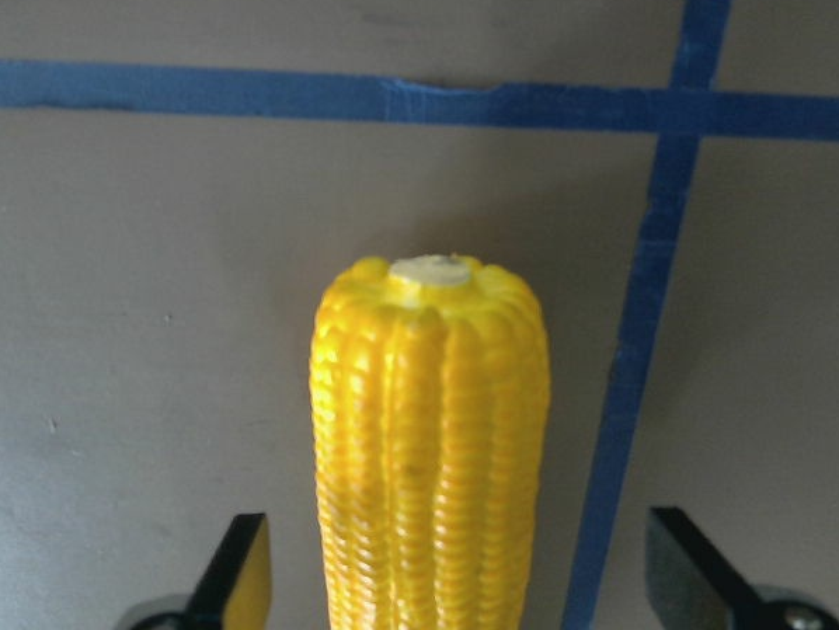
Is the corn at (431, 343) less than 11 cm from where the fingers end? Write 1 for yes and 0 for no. 1
